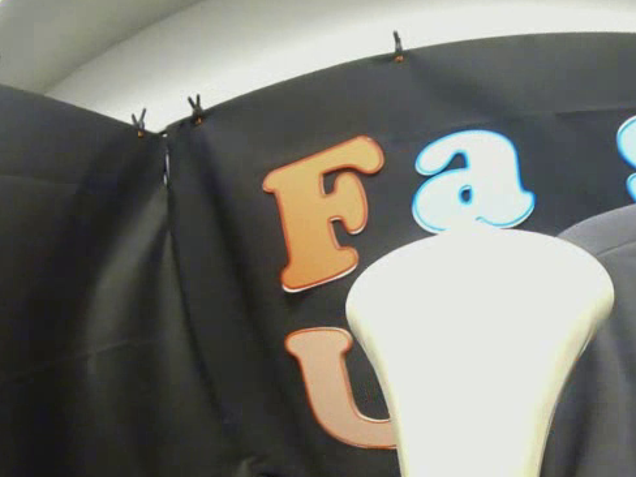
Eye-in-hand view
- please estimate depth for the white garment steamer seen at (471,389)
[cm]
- It's roughly 10.1 centimeters from the lens.
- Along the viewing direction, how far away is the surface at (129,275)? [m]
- The depth is 1.008 meters.
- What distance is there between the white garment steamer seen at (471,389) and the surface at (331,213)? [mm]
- About 901 millimeters apart.
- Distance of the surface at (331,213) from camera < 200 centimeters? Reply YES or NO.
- YES
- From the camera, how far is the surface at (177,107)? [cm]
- It's about 128.9 centimeters away.
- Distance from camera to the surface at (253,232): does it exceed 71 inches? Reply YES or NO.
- NO
